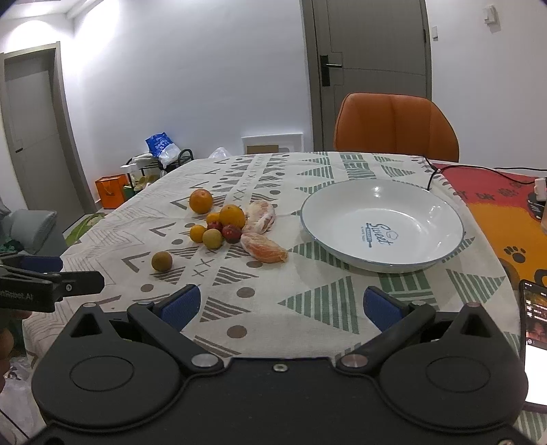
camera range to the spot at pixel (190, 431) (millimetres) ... 33
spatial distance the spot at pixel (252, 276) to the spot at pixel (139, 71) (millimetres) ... 2288
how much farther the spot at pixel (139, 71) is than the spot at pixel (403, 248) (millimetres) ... 1375
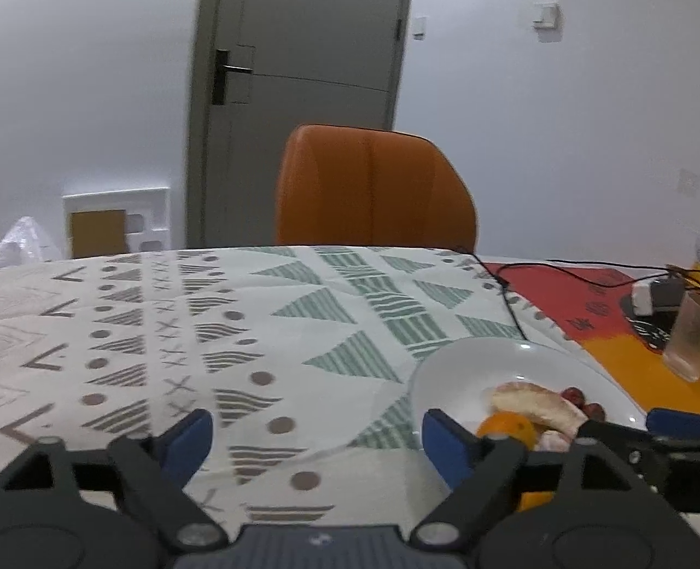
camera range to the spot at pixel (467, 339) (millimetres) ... 315
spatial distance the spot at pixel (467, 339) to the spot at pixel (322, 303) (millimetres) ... 155
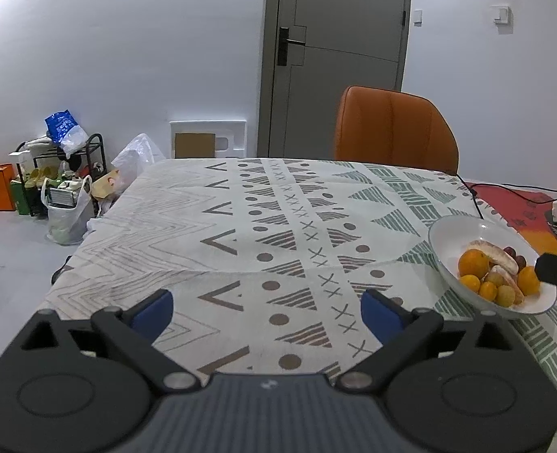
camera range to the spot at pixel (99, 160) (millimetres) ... 1655
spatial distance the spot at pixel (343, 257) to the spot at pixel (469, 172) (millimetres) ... 1167
